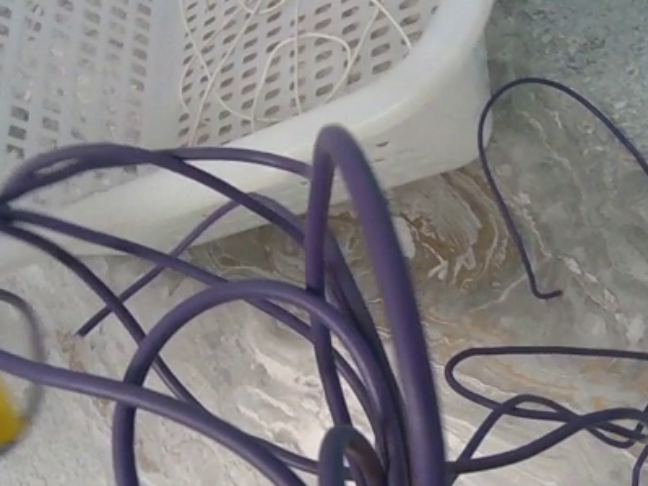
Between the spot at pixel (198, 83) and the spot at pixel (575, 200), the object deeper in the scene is the spot at pixel (198, 83).
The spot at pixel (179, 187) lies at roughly 0.191 meters from the camera.
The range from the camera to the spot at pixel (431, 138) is 0.212 meters.
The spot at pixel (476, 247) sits 0.245 meters from the camera.
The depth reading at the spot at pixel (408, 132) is 0.197 meters.
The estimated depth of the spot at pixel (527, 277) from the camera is 0.229 meters.
